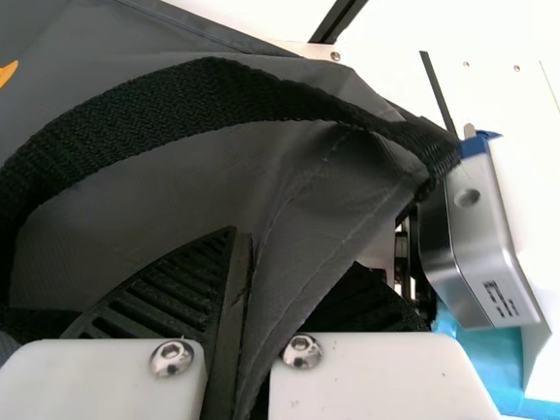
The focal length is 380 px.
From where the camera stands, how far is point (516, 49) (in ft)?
2.105

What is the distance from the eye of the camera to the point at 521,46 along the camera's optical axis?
63.5cm

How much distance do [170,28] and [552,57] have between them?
0.697 meters

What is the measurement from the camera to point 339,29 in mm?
473

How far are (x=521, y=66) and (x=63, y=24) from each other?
28.35 inches

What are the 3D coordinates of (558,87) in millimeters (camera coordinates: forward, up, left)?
(682, 225, -514)

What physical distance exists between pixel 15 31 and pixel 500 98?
2.168 feet

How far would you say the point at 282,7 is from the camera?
40.8 cm

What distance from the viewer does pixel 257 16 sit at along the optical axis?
0.412 m

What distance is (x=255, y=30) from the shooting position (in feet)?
1.425

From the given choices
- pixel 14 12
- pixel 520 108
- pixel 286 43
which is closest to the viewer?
pixel 14 12

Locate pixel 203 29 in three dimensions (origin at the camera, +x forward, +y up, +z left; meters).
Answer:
(0.390, 0.188, 0.080)

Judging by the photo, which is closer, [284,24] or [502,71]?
[284,24]

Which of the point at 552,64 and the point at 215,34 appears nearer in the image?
the point at 215,34

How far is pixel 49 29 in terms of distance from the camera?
1.056 feet

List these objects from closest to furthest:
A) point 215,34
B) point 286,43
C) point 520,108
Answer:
1. point 215,34
2. point 286,43
3. point 520,108

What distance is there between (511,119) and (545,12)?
6.28 inches

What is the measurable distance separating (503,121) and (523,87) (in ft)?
0.362

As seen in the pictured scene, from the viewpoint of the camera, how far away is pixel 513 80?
64.7 centimetres

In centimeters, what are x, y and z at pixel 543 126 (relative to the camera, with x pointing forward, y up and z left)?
(64.8, 14.6, -46.2)

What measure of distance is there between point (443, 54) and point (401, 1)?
0.568ft

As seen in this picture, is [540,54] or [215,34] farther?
[540,54]

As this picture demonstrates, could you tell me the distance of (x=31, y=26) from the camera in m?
0.317
